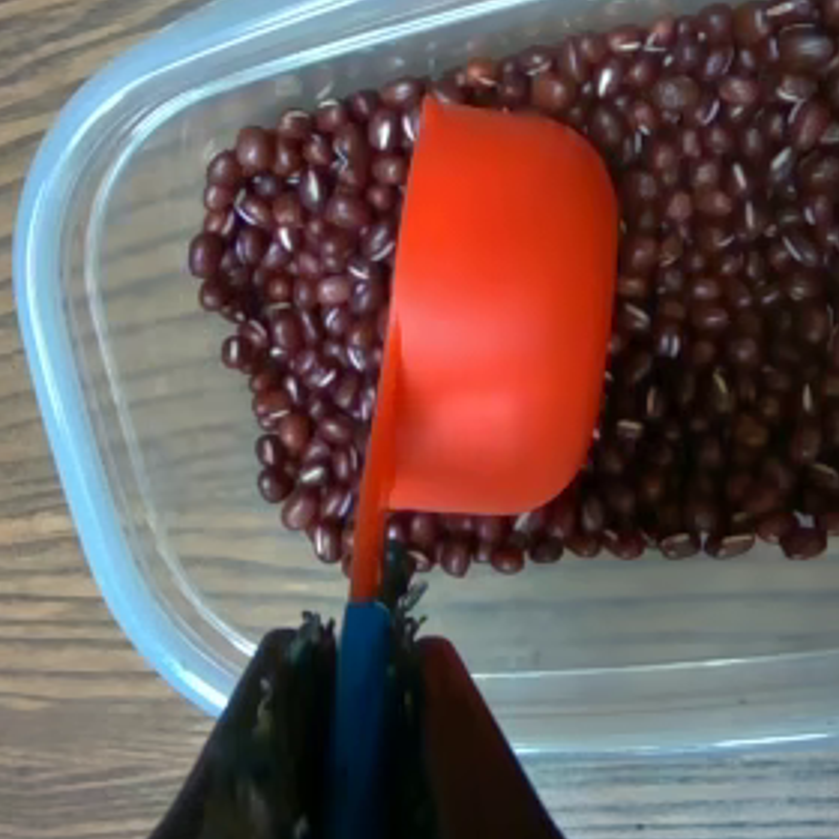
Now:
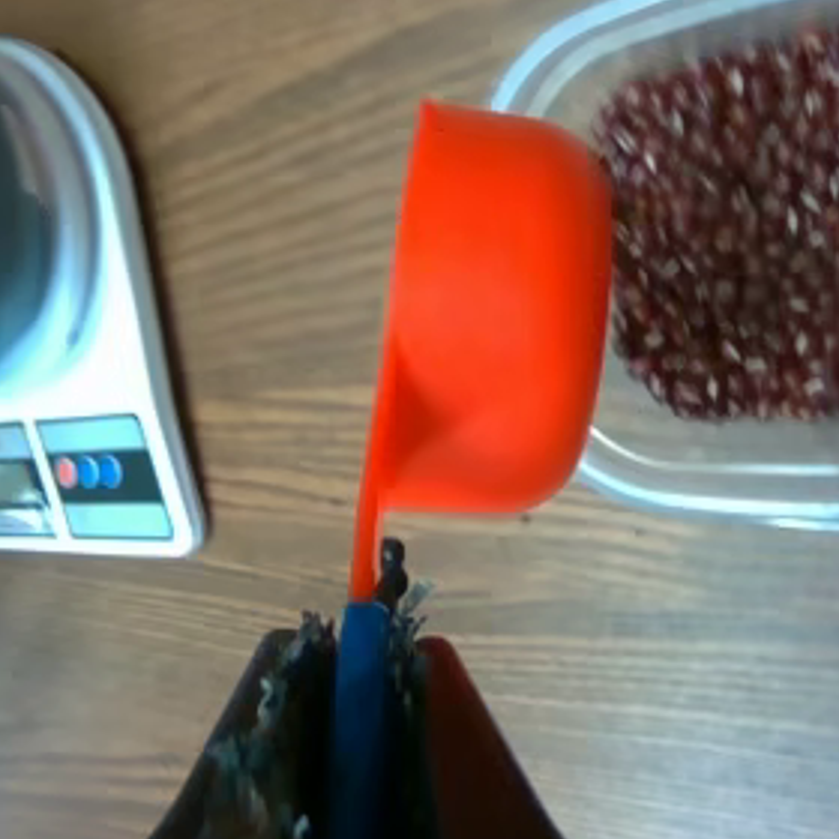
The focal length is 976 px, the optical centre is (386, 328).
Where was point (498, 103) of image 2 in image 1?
[36, 185]
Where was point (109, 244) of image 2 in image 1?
out of view
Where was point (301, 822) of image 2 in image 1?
on the gripper
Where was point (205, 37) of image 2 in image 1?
out of view
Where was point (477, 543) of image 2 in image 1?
[123, 708]
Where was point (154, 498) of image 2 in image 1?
out of view
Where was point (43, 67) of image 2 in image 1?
out of view
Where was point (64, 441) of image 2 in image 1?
out of view
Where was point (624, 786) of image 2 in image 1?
out of view
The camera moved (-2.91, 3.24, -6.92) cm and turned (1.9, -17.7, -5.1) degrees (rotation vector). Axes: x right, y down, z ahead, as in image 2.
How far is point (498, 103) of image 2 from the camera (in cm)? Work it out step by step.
In image 1: (36, 185)
Lens distortion: small
Corrected for the turn = (36, 185) rotated by (-1.9, 17.7, 5.1) degrees = (363, 210)
Disparity in x = 363 − 498 = -135 px
Pixels from centre = 363 − 386 = -23 px
Depth = (focal length × move right − pixels from centre × move ahead) / disparity = (976 × (-2.91) − (-23) × (-6.92)) / (-135) = (-2840.16 − 159.16) / (-135) = -2999.32 / (-135) = 22.2 cm
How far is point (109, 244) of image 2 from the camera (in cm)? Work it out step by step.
In image 1: out of view, so can't triangulate
Estimated depth ≈ 37.2 cm
